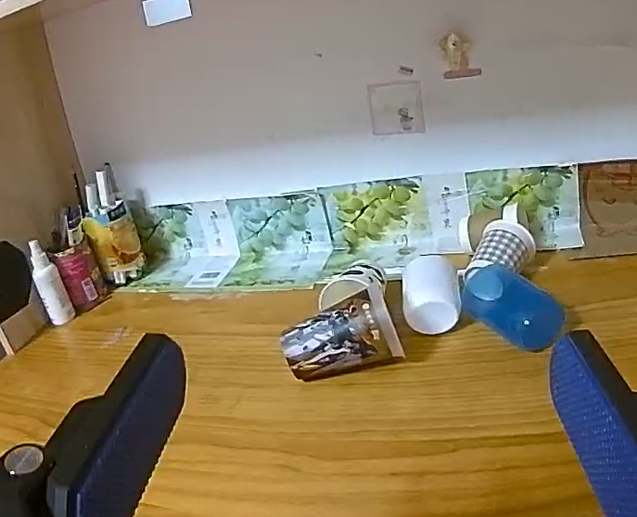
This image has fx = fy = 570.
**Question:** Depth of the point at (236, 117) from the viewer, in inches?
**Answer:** 31.5 in

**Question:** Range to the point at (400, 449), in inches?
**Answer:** 18.9 in

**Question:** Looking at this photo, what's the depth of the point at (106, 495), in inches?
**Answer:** 3.2 in

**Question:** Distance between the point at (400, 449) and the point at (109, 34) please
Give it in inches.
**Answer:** 28.0 in

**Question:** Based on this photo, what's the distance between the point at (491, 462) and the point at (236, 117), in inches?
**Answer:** 22.8 in

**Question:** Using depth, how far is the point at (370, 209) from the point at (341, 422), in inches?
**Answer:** 14.4 in

